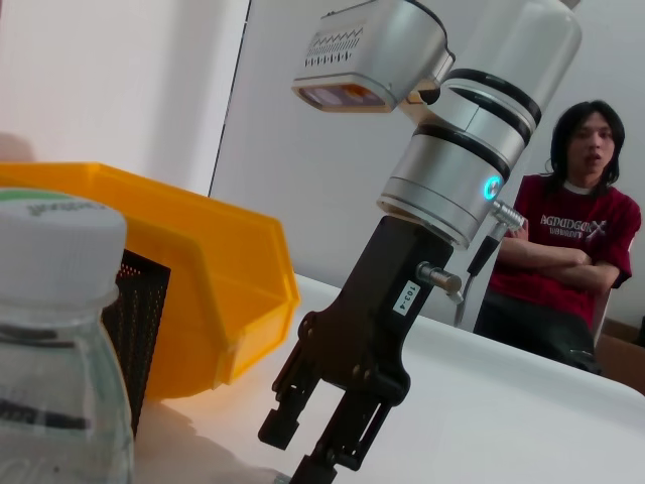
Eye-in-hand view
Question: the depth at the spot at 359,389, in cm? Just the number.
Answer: 31.9

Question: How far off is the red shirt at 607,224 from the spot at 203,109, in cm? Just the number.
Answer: 154.7

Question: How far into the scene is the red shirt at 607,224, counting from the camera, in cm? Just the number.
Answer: 191.0

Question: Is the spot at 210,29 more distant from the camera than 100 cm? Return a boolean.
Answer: False

